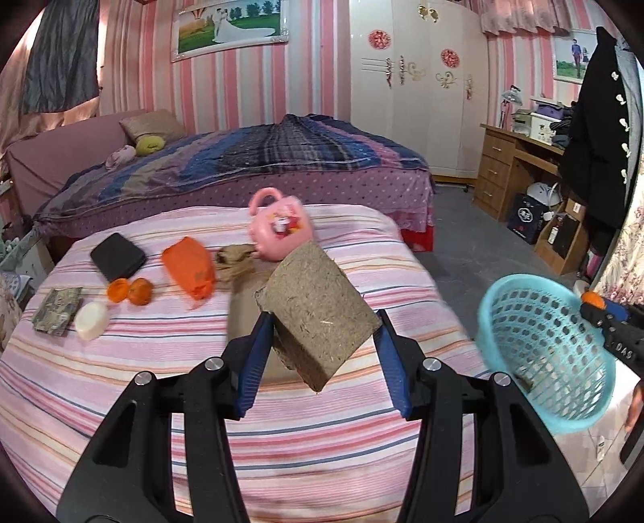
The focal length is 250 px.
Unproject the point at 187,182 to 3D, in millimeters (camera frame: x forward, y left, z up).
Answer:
(788, 491, 269)

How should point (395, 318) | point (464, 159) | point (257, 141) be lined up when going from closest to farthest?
point (395, 318) → point (257, 141) → point (464, 159)

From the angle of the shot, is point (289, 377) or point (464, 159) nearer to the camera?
point (289, 377)

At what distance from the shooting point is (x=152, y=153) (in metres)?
1.43

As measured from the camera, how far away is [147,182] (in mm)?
798

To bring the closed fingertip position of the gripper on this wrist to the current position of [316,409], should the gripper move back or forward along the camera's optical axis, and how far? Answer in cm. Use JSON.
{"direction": "forward", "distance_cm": 3.8}

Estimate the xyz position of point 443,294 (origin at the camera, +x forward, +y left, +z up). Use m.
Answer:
(0.978, -0.527, -0.165)

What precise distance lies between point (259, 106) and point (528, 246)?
2.83 meters

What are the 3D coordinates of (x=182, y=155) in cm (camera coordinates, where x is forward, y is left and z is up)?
(101.5, 68.3, 49.7)

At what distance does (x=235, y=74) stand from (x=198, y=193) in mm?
2190

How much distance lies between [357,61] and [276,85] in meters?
0.97

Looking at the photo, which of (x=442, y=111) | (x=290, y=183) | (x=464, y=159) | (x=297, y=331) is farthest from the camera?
(x=464, y=159)

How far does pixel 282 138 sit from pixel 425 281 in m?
1.09

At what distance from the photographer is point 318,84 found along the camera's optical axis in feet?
7.36

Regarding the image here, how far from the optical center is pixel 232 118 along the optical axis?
2.32m

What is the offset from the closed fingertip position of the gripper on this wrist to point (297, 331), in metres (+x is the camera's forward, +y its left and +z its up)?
(-0.017, 0.011, -0.001)

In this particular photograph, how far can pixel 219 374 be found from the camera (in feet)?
0.22

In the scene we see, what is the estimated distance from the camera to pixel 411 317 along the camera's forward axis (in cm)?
23.8

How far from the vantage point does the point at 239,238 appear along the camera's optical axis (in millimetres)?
367

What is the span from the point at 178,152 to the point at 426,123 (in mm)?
2141

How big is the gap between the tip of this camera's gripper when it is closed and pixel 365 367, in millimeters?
100

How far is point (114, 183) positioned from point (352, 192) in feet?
3.59

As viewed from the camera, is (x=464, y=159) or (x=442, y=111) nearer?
(x=442, y=111)

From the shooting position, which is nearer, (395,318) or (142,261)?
(395,318)

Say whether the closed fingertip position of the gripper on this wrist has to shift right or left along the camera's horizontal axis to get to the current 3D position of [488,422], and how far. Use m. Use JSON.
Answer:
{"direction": "right", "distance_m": 0.050}

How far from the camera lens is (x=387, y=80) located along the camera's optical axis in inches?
69.61

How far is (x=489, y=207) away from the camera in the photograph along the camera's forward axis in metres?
1.72
